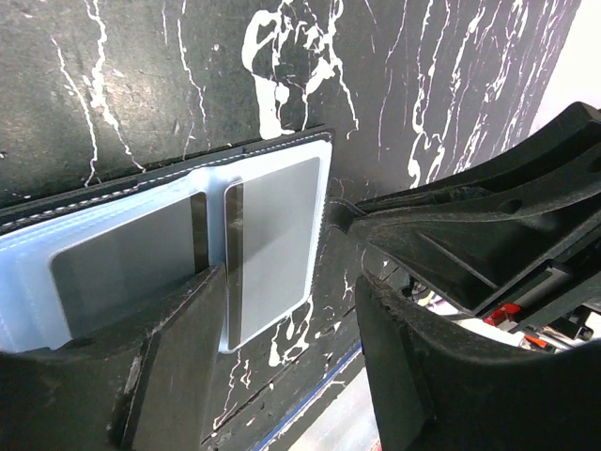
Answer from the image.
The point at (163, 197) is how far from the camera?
4.7 inches
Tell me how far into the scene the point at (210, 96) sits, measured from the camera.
4.9 inches
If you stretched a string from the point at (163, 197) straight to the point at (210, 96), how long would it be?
1.5 inches
